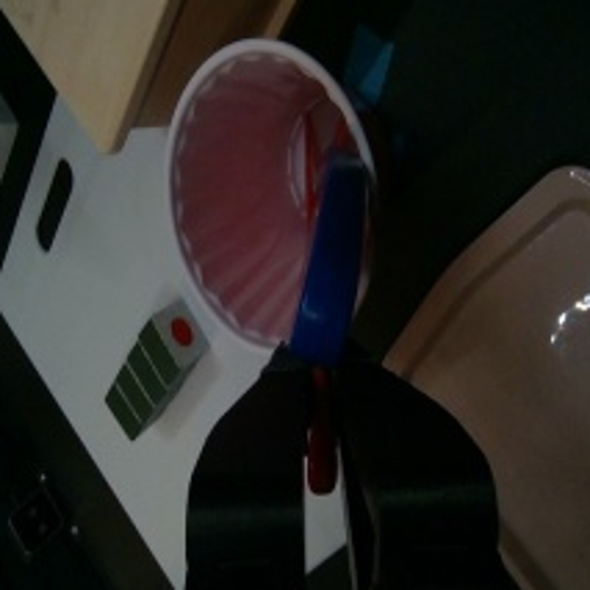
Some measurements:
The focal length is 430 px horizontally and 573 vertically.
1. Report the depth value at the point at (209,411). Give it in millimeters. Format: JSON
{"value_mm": 370}
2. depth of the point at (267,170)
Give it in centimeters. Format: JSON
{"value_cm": 26.3}
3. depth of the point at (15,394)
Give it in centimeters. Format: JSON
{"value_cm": 50.1}
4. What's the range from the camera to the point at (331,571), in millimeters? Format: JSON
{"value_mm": 350}
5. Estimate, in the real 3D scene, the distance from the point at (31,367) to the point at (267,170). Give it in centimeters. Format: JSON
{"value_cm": 36.7}
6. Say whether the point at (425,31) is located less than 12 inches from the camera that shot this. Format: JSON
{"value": true}
